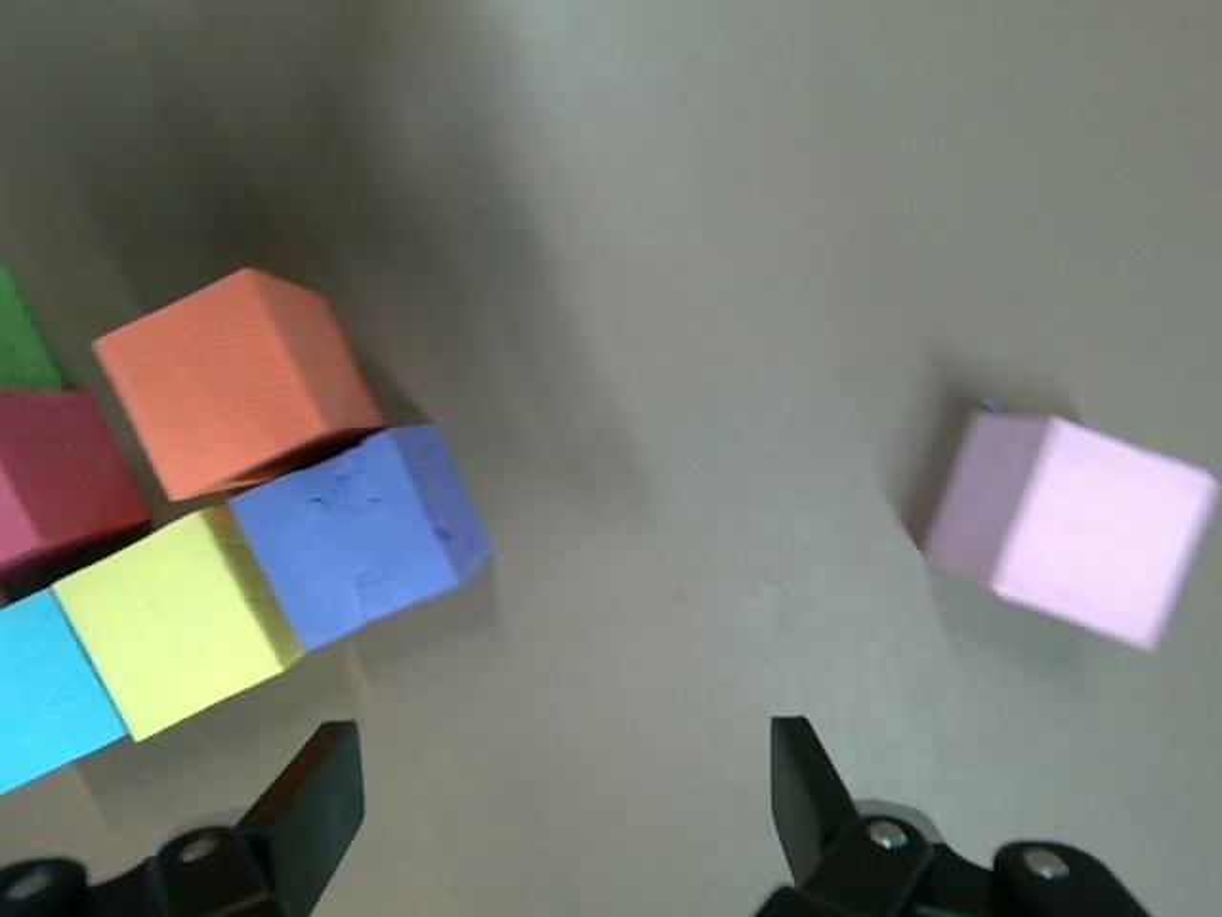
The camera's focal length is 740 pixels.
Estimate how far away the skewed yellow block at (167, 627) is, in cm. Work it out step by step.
Real span ≈ 6.1 cm
Edges: (94, 665), (262, 579)
Apparent span = √((262 - 94)² + (665 - 579)²) = 189 px
Distance = focal length × real span / apparent span = 740 × 6.1 / 189 = 23.9 cm
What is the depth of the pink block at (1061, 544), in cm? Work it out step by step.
Real span ≈ 6.3 cm
Edges: (1038, 608), (1103, 435)
Apparent span = √((1103 - 1038)² + (608 - 435)²) = 185 px
Distance = focal length × real span / apparent span = 740 × 6.3 / 185 = 25.2 cm
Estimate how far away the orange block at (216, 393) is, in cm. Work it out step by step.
Real span ≈ 8.1 cm
Edges: (138, 432), (341, 334)
Apparent span = √((341 - 138)² + (432 - 334)²) = 225 px
Distance = focal length × real span / apparent span = 740 × 8.1 / 225 = 26.6 cm
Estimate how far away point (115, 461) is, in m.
0.308
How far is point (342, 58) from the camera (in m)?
0.298
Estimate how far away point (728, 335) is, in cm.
30.5
